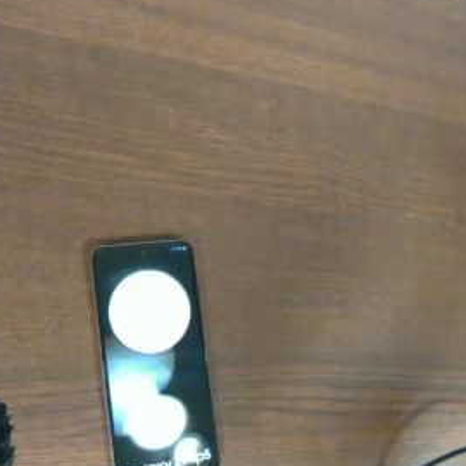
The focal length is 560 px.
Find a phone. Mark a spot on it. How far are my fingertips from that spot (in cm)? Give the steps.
Where the fingertips would meet: at (274, 443), depth ≈ 9.5 cm
Phone: at (163, 430), depth ≈ 38.0 cm
Ahead = object depth − fingertip depth = 38.0 − 9.5 = 28.5 cm
Right of the fingertips ≈ -7.9 cm
Down from the fingertips ≈ 9.3 cm
Straight-line distance = √(ahead² + right² + down²) = √(28.5² + (-7.9)² + 9.3²) = 31.0 cm
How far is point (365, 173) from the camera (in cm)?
49.6
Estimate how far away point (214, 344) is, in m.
0.41
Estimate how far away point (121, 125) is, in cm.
40.9
